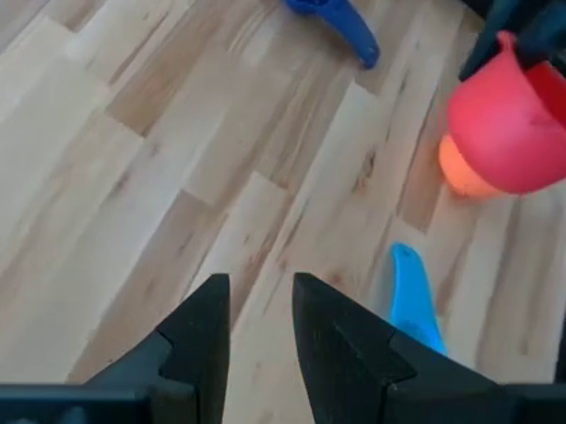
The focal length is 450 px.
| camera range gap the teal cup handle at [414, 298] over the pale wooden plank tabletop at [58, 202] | 8.7 cm |
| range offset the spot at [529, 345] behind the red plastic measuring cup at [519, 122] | 23.0 cm |
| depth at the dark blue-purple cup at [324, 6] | 43.7 cm |
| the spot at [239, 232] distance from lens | 35.8 cm |
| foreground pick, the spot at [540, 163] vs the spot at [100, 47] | The spot at [540, 163] |
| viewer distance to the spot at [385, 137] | 45.4 cm |
